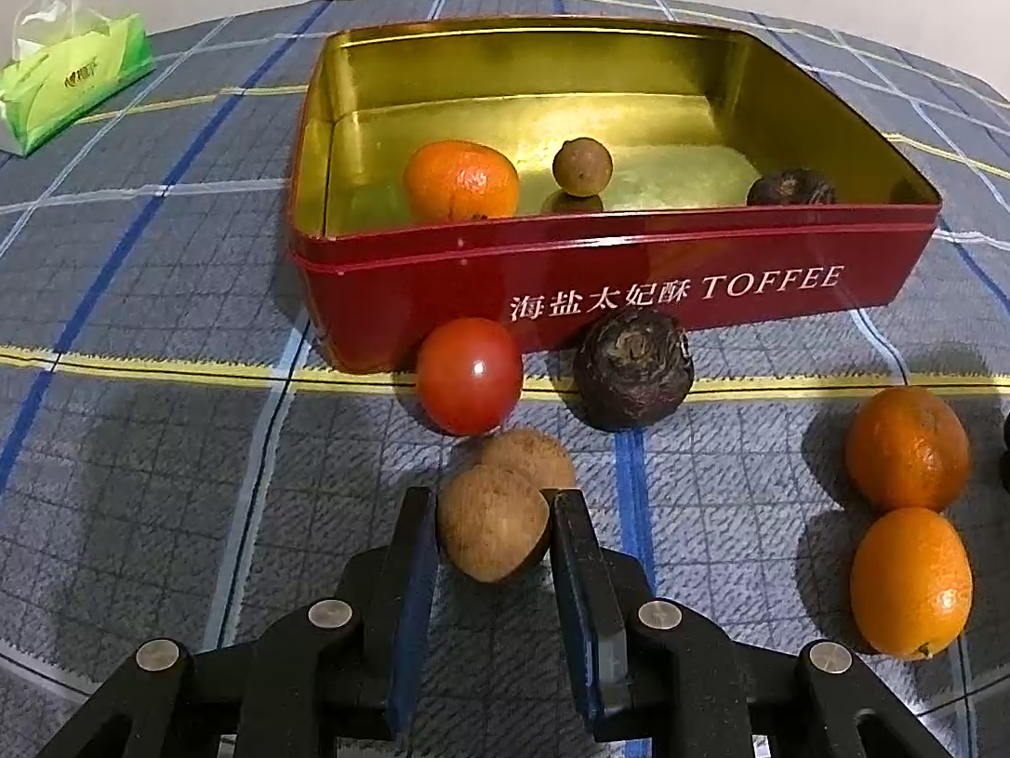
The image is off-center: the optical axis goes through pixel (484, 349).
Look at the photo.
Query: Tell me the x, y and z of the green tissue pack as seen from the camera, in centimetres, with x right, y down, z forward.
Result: (-30.9, -19.5, 29.4)
